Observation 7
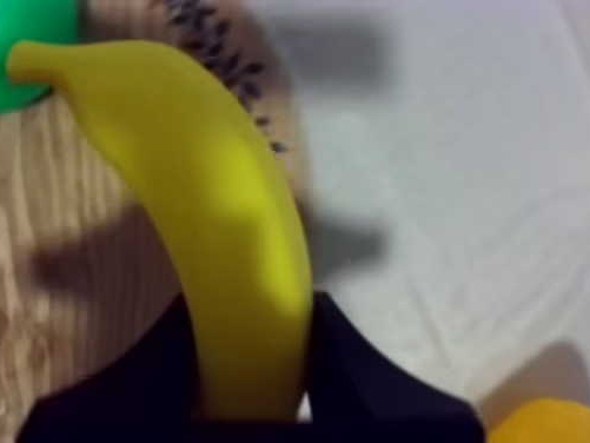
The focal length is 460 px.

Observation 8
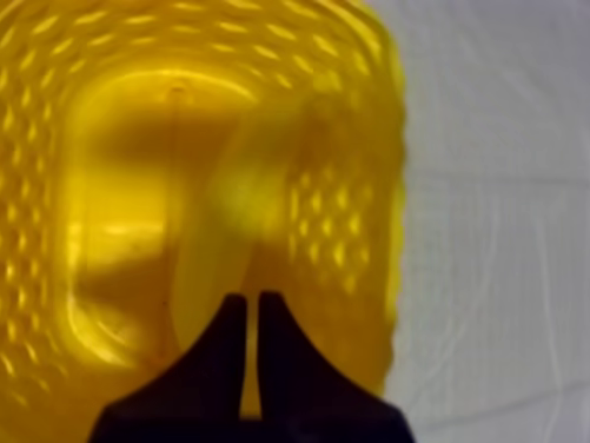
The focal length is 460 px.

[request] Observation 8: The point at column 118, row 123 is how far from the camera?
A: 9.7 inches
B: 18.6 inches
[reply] A
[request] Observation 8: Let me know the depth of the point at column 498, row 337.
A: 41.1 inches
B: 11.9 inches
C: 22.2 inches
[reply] B
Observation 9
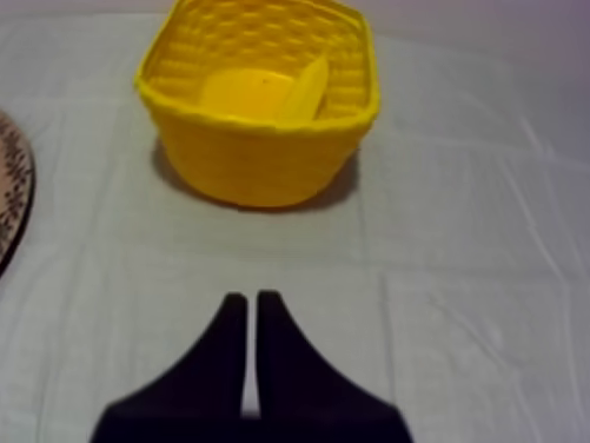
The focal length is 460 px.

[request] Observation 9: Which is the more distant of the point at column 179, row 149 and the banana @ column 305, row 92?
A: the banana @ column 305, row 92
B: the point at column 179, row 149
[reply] A
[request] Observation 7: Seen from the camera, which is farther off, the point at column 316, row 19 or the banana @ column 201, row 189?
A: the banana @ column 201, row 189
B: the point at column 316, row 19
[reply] B
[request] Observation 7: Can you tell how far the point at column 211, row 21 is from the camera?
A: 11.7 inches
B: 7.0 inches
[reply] B
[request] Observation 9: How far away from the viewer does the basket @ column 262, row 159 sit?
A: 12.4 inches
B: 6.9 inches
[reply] A
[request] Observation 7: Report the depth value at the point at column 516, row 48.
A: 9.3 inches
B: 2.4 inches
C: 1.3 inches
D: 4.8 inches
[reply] A
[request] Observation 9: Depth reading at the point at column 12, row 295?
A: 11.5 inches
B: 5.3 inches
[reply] A
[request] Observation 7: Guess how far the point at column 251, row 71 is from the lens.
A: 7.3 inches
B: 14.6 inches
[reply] A
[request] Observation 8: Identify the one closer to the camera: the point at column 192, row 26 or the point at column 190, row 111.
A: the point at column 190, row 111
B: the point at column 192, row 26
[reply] B
